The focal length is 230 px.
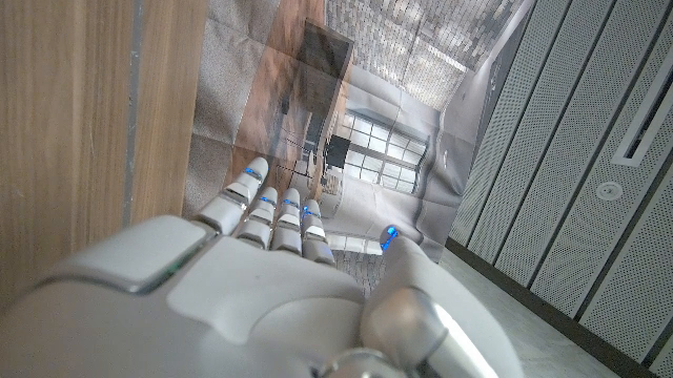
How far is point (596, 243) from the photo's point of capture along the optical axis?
981mm

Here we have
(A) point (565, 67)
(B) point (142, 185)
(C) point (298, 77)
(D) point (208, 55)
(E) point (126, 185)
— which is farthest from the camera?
(A) point (565, 67)

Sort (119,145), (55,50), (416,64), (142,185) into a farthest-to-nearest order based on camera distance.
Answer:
(416,64) > (142,185) > (119,145) > (55,50)

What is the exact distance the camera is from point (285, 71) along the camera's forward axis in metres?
0.540

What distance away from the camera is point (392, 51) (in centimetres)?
60.1

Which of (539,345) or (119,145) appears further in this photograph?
(539,345)

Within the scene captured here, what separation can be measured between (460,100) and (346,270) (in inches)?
23.21

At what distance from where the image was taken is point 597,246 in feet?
3.205

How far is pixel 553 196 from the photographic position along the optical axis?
3.755ft

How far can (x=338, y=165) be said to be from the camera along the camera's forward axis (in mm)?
634

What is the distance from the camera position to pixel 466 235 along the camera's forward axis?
60.75 inches

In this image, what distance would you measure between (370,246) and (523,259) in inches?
39.85

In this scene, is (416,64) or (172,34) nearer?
(172,34)

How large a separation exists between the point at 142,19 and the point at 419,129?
61.5cm

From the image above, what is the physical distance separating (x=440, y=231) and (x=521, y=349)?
0.557 m

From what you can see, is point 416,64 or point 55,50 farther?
point 416,64

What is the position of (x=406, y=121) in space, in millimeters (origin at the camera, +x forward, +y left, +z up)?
(649, -207, 189)

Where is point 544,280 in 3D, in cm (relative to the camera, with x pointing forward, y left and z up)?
(112.5, -102.4, -38.5)

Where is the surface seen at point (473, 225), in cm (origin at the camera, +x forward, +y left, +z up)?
(151.0, -91.8, -18.3)

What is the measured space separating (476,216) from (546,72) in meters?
0.808

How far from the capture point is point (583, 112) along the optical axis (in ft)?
3.583

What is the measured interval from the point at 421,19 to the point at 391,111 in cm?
22.3

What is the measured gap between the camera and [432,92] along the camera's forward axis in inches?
26.20
